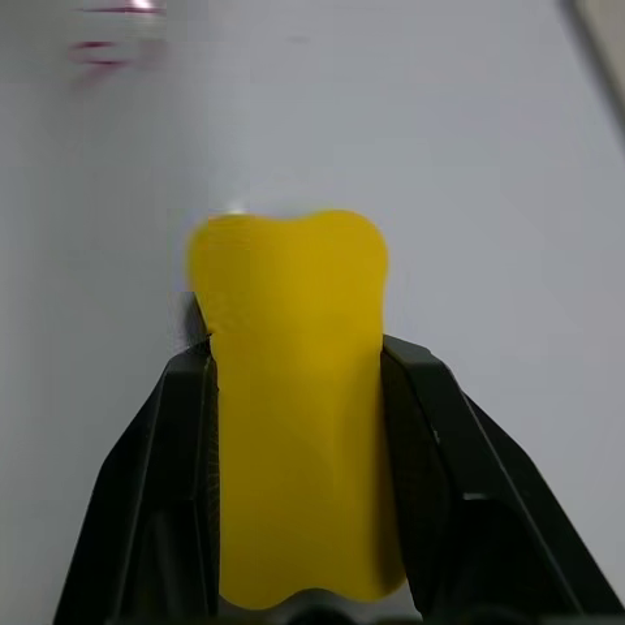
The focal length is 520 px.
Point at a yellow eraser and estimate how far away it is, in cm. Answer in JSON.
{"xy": [293, 404], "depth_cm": 8.6}
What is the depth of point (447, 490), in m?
0.063
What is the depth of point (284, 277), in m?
0.093
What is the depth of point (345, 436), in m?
0.085
